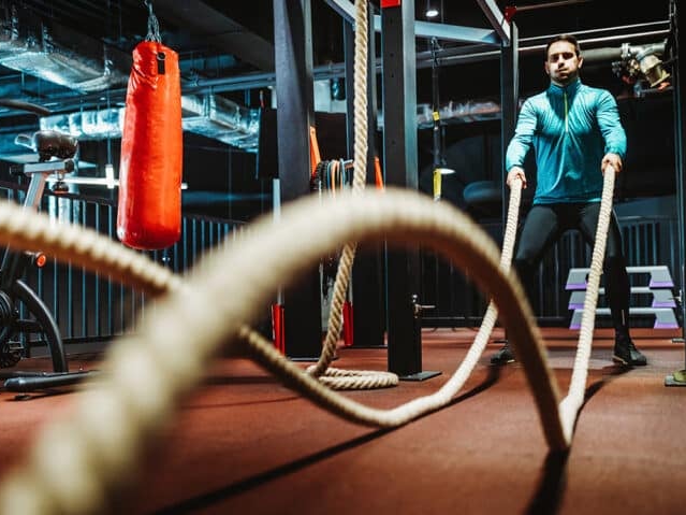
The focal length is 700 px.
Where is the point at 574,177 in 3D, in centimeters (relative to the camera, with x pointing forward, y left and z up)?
(327, -107, 37)

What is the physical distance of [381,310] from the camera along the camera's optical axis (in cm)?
539

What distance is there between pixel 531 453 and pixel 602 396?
959 millimetres

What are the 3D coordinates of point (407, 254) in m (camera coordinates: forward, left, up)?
(2.91, -0.27, 0.01)

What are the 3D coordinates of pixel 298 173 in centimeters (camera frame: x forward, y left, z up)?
(338, 21, 40)

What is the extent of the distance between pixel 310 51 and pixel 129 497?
137 inches

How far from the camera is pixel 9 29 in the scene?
6.16 m

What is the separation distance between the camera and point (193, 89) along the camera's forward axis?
7.65 m

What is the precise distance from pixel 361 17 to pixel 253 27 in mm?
5342

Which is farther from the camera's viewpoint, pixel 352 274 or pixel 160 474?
pixel 352 274

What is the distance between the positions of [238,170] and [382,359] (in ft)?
29.8

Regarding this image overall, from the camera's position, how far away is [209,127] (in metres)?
8.86

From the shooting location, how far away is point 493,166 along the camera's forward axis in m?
10.7

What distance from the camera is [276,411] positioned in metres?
2.19

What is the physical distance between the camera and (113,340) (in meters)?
5.76

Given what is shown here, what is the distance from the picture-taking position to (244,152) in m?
12.7

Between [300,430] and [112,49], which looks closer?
[300,430]

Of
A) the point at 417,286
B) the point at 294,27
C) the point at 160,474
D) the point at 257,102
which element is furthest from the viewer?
the point at 257,102

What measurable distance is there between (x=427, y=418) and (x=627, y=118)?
8221 millimetres

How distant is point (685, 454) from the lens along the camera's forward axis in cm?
156

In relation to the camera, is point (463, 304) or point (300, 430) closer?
point (300, 430)

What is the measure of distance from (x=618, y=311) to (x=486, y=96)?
6701 millimetres

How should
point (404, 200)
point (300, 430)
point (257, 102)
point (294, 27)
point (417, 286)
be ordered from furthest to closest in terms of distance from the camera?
point (257, 102)
point (294, 27)
point (417, 286)
point (300, 430)
point (404, 200)
